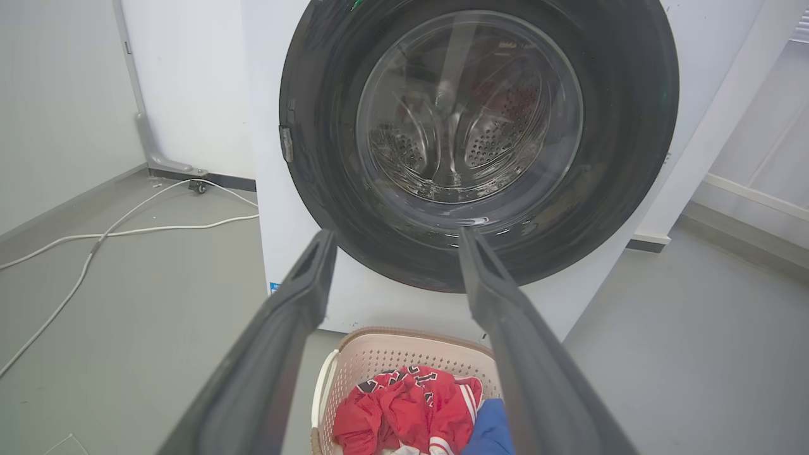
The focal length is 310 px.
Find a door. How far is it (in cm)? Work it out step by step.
Pixel: (632, 127)
Edge pixels: (281, 146), (669, 146)
Apparent span = 669 - 281 = 388 px
Physical span ≈ 49.3 cm
Distance from the camera = focal length · physical span / apparent span = 310 · 49.3 / 388 = 39.4 cm
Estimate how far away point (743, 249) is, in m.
1.289
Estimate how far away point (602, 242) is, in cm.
44.6
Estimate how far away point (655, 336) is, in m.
0.822
